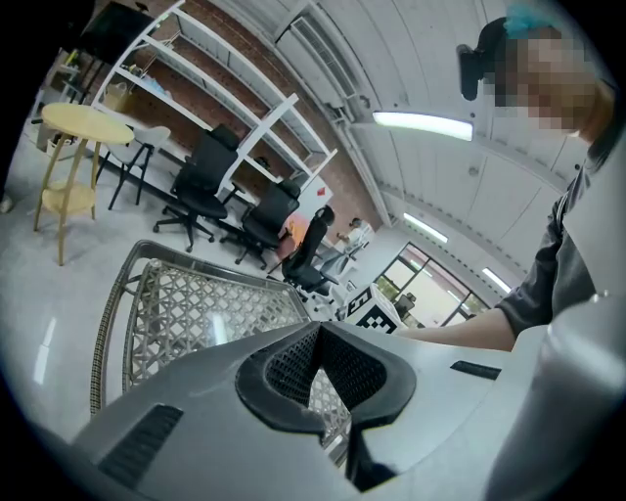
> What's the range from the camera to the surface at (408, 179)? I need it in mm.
It's about 2616 millimeters away.
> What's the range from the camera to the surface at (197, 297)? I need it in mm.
It's about 307 millimeters away.
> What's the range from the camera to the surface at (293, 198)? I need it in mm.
It's about 1968 millimeters away.
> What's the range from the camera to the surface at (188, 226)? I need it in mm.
It's about 1170 millimeters away.
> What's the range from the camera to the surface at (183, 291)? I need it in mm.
It's about 286 millimeters away.
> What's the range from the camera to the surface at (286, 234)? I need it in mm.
It's about 1860 millimeters away.
